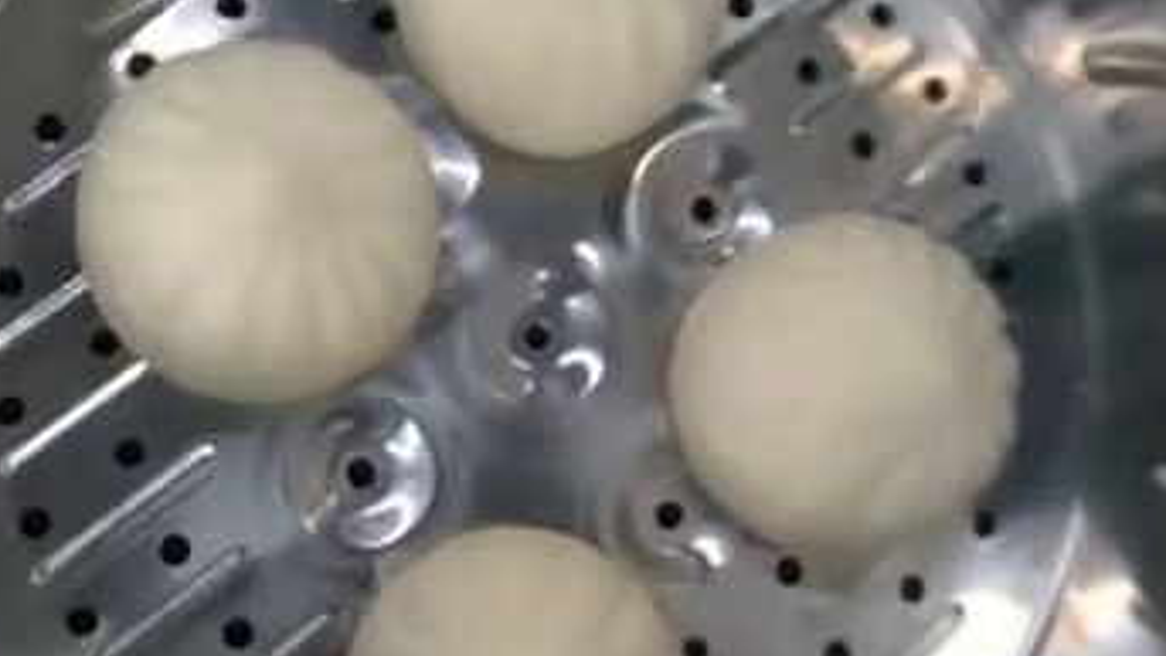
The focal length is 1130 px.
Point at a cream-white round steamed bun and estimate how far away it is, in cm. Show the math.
Pixel: (260, 188)
Edges: (76, 222), (436, 222)
Span in the image = 436 - 76 = 360 px
Actual span: about 7.0 cm
Depth = focal length * actual span / span in the image = 1130 * 7.0 / 360 = 22.0 cm
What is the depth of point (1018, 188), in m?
0.262
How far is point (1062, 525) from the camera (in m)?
0.253
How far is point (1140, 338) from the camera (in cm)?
24.2
